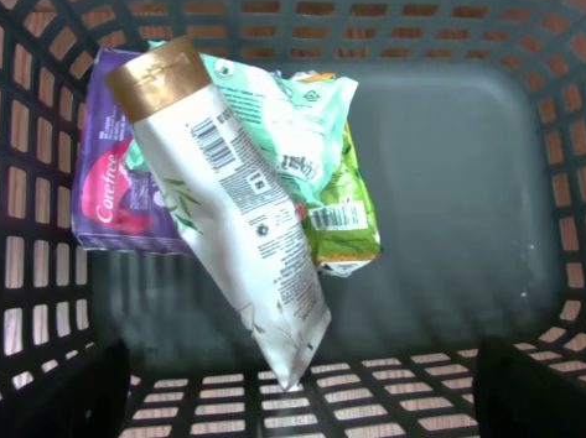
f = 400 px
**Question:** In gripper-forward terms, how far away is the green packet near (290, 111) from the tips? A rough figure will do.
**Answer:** 170 millimetres

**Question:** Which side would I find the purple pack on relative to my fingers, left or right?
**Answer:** left

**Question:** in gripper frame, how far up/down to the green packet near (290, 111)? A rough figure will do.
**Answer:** 23 millimetres up

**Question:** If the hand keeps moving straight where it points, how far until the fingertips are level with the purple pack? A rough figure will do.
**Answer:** 144 millimetres

